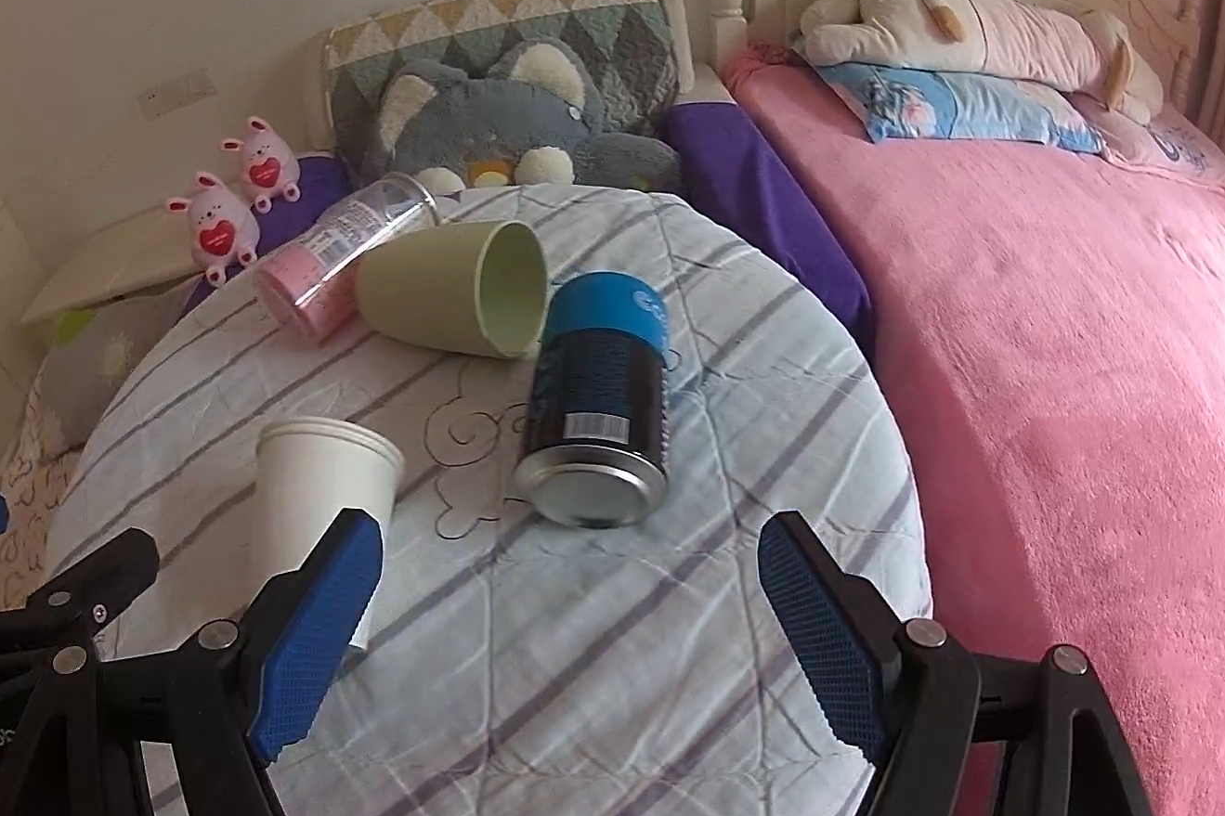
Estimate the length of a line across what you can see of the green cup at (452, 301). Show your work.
Real size: about 7.2 cm
Edge pixels: (452, 224), (452, 351)
Size in the image = 351 - 224 = 127 px
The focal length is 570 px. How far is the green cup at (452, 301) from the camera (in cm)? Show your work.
Depth = focal length * real size / size in the image = 570 * 7.2 / 127 = 32.3 cm
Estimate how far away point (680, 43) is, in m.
0.93
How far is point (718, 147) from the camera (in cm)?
80.3
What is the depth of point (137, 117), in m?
1.12
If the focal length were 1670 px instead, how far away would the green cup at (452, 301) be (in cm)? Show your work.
Depth = focal length * real size / size in the image = 1670 * 7.2 / 127 = 94.7 cm
